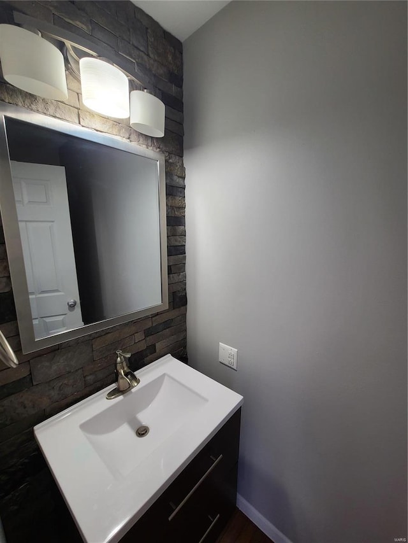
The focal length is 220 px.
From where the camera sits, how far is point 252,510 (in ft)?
3.79

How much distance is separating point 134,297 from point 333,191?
94cm

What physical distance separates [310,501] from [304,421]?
36 centimetres

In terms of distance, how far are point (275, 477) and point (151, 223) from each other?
1.35 m

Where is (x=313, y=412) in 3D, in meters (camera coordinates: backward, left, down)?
(-0.88, -0.44, 0.56)

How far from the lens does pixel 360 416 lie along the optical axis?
0.78 meters

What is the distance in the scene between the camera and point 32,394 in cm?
79

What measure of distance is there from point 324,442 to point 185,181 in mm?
1343

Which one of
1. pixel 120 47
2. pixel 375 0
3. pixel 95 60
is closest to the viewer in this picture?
pixel 375 0

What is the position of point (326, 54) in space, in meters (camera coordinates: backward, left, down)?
(-0.71, -0.40, -0.70)

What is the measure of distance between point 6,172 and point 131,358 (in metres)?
0.88

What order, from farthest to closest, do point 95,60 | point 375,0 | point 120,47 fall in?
point 120,47, point 95,60, point 375,0

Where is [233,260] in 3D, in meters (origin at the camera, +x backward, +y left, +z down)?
(-1.06, -0.14, -0.06)

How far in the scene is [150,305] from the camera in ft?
3.70

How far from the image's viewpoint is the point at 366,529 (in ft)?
2.64

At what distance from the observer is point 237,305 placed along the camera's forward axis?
1.08 m

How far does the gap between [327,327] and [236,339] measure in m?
0.43

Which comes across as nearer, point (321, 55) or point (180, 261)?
point (321, 55)

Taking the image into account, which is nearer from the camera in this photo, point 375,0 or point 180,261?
point 375,0

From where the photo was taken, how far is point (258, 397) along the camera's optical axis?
3.47 feet

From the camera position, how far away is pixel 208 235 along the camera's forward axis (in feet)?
3.74

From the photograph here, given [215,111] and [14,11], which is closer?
[14,11]

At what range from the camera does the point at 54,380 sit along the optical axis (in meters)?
0.84
